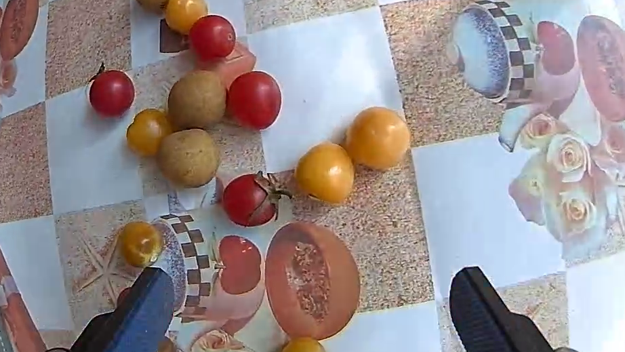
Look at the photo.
Query: Which way should the wrist shift in the image, right or left, to go from hovering above the yellow cherry tomato near (186, 5) to hovering above the yellow-orange tomato near (379, 137)?
Result: Right.
Query: If tape were laid horizontally from the left edge of the picture, which would it reach only using more tape, the yellow cherry tomato near (186, 5) or the yellow-orange tomato near (379, 137)?
Result: The yellow-orange tomato.
Query: In pixel coordinates with the origin at the top-left and y increasing downward, which has the smaller y value: the yellow cherry tomato near (186, 5) or the yellow-orange tomato near (379, 137)?
Result: The yellow cherry tomato.
